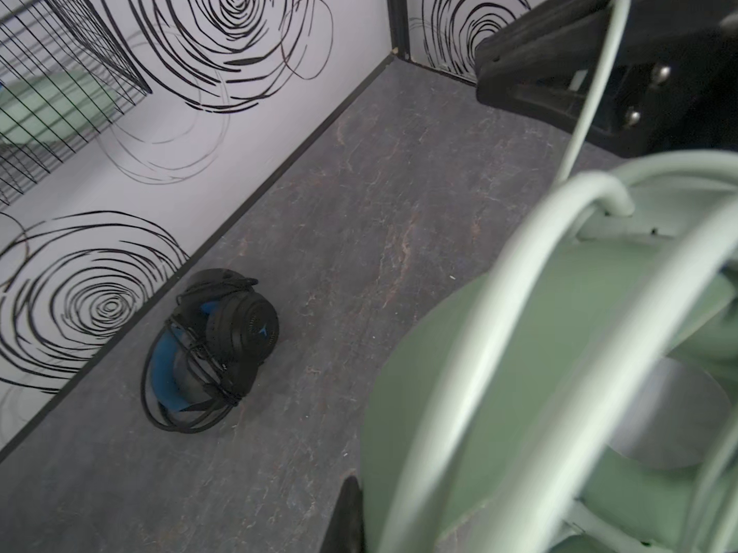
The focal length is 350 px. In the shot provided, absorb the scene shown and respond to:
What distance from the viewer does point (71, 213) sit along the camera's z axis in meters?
0.50

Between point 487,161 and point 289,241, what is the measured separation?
363mm

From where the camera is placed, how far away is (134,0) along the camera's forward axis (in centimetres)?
44.3

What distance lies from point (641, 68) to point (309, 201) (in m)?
0.55

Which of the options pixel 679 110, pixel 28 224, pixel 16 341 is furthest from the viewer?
pixel 16 341

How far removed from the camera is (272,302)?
558mm

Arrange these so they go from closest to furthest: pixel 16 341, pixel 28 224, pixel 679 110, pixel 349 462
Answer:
pixel 679 110, pixel 349 462, pixel 28 224, pixel 16 341

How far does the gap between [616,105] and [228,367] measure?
0.46 metres

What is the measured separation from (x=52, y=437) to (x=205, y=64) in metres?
0.59

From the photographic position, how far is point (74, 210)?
0.50 metres

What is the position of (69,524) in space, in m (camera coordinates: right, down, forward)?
(-0.416, 0.322, 0.464)

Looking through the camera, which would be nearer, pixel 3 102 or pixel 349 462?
pixel 3 102

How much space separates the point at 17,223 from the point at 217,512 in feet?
1.45

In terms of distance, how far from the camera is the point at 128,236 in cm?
56.9

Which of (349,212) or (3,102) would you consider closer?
(3,102)

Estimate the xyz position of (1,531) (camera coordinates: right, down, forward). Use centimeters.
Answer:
(-52.6, 34.1, 47.8)

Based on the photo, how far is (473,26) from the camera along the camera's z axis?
674 millimetres

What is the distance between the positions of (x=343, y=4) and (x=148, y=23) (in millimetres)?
349

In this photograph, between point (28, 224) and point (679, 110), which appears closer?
point (679, 110)

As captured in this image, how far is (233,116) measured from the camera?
1.985 ft

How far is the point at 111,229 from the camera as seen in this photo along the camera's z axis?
546 mm

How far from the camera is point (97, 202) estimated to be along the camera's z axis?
1.695 ft

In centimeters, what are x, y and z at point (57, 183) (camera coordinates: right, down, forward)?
(-41.8, -11.5, 47.1)
